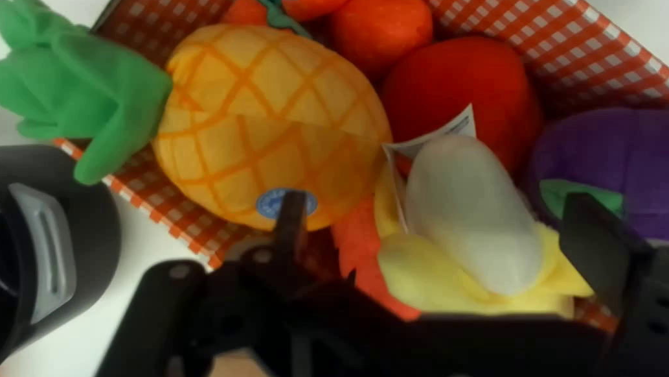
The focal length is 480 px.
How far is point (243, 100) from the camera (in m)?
0.17
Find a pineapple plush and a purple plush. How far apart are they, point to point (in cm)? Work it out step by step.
Pineapple plush: at (274, 120), depth: about 16.9 cm
Purple plush: at (642, 171), depth: about 17.4 cm
Gap in the image plane: about 13.5 cm
Depth gap = 17.4 - 16.9 = 0.5 cm
Total distance = sqrt(gap in the image plane^2 + depth gap^2) = sqrt(13.5^2 + 0.5^2) = 13.5 cm
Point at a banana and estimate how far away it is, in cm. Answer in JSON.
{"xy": [469, 218], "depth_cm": 16.4}
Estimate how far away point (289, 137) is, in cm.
17.1
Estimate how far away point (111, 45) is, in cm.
17.5
